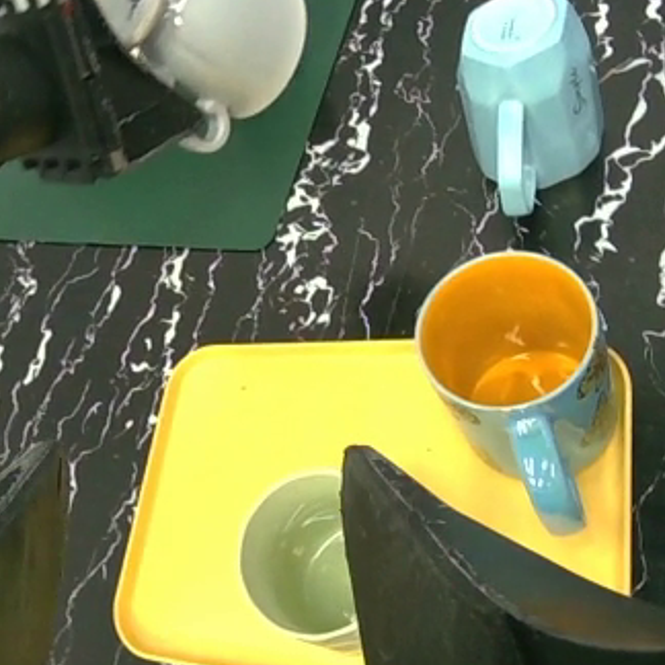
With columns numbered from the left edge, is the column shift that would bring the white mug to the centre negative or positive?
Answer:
positive
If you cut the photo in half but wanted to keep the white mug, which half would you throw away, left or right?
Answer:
right
